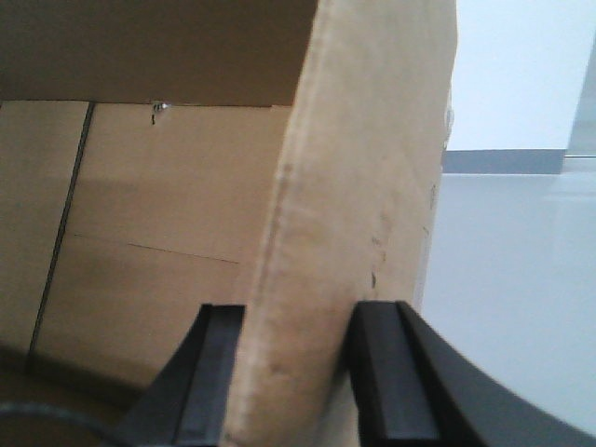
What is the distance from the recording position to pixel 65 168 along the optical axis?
0.430 meters

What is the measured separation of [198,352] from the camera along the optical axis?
0.287ft

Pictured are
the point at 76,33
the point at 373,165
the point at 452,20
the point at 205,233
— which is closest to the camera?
the point at 373,165

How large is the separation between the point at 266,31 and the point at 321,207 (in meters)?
0.197

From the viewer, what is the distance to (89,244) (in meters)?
0.408

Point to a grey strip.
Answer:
(503, 161)

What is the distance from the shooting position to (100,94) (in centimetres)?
41.0

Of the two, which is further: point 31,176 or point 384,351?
point 31,176

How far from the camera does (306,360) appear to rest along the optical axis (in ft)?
0.275

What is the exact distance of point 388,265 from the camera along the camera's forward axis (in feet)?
0.480

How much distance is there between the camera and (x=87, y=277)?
1.312ft

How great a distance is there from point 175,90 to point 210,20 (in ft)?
0.416

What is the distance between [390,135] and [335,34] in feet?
0.142

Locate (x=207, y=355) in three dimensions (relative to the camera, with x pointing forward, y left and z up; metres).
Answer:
(0.085, 0.017, -0.027)

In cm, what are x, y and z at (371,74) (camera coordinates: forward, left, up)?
(10.6, -1.7, 3.0)

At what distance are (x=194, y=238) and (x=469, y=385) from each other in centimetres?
31.5

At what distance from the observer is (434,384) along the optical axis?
0.252 feet

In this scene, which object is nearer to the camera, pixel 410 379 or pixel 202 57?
pixel 410 379
